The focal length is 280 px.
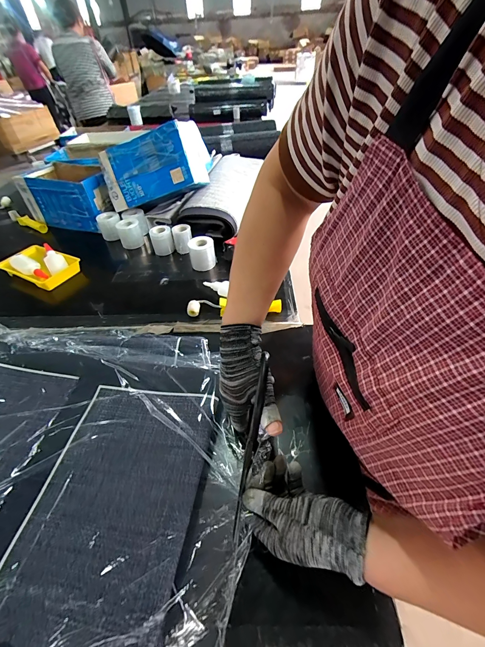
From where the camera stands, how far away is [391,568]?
24.8 cm

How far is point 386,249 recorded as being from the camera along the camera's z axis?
8.63 inches

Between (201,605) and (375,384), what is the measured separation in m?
0.277

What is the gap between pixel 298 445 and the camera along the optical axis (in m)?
0.420

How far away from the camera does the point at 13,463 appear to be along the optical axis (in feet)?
1.265

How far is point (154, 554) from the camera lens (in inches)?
12.05

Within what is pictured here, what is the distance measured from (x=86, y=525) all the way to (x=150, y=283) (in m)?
0.507

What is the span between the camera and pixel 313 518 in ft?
0.914

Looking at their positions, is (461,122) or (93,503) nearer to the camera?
(461,122)

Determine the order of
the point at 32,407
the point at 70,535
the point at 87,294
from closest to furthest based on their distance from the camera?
the point at 70,535 → the point at 32,407 → the point at 87,294

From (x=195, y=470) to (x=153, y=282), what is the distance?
18.93 inches

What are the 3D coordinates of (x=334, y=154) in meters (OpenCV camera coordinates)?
(0.089, -0.163, 0.275)

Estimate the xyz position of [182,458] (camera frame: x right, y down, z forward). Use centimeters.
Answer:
(-7.9, 17.9, 37.4)

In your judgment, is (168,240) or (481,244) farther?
(168,240)

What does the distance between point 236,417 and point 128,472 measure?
16.1 cm

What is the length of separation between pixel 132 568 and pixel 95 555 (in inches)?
1.88

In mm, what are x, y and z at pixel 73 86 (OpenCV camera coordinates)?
(-1020, -1430, 1709)

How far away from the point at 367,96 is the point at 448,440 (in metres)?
0.259

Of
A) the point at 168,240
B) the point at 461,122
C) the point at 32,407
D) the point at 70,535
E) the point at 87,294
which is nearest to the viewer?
the point at 461,122

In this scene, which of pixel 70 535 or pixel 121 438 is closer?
pixel 70 535

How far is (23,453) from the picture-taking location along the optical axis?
0.395 meters

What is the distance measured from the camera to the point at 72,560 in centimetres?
31.2

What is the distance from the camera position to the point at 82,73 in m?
1.714
